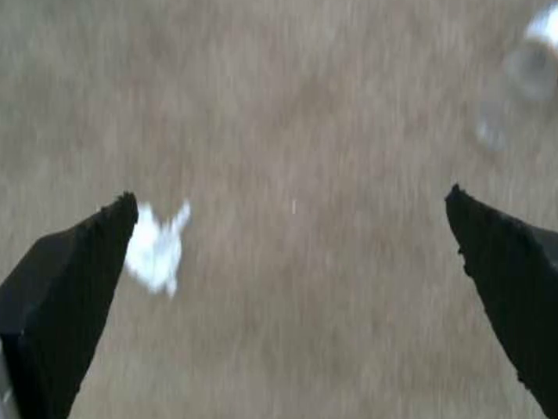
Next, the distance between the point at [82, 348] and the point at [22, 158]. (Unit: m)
I get 0.348 m.
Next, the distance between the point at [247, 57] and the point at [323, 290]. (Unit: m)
I get 0.204 m.
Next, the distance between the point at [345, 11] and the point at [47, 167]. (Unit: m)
I get 0.344 m.
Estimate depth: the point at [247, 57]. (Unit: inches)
Around 16.4 in.
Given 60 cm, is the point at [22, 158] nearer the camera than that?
Yes.
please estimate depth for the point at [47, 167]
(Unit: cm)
I'd estimate 36.1 cm.
